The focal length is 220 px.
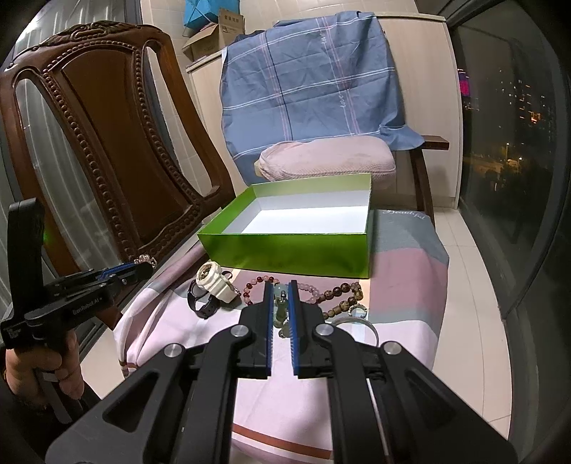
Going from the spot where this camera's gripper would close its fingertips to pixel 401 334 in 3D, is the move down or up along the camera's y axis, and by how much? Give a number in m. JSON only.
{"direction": "down", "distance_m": 0.071}

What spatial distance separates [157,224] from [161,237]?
0.024m

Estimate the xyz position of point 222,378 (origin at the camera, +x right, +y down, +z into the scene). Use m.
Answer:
(-0.016, 0.040, 0.049)

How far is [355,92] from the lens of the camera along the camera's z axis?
0.858 meters

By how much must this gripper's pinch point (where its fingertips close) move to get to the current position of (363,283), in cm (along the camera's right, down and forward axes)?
(10.4, 3.1, 13.9)

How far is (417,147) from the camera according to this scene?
2.384ft

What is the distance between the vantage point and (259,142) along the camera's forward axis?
40.89 inches

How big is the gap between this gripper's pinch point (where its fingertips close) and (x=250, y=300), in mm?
184

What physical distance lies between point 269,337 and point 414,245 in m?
0.292

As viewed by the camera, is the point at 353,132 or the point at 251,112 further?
the point at 251,112

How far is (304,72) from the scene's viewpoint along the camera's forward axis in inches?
34.44

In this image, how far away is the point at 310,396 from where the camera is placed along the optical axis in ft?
0.541

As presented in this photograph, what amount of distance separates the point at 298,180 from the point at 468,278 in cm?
79.1

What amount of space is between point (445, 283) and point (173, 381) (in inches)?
13.41

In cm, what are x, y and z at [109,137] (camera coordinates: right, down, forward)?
(-29.0, -15.9, 25.5)

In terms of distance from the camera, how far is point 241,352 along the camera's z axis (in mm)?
67

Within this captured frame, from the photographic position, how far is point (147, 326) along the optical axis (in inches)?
10.76

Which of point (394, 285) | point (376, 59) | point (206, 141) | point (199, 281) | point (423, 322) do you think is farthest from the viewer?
point (376, 59)

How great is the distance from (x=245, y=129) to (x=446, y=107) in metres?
1.061

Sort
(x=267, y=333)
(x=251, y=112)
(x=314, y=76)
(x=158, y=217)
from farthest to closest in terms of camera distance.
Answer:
(x=251, y=112) > (x=314, y=76) > (x=158, y=217) > (x=267, y=333)

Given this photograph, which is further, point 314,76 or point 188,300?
point 314,76

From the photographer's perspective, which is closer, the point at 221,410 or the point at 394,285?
the point at 221,410

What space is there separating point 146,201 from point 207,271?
173mm

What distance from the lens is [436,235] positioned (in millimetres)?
322

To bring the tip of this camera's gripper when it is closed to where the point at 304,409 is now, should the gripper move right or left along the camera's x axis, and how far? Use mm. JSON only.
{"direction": "right", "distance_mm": 20}

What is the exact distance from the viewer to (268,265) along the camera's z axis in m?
0.328

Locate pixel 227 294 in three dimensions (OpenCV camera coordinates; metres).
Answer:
(-0.074, 0.083, 0.280)
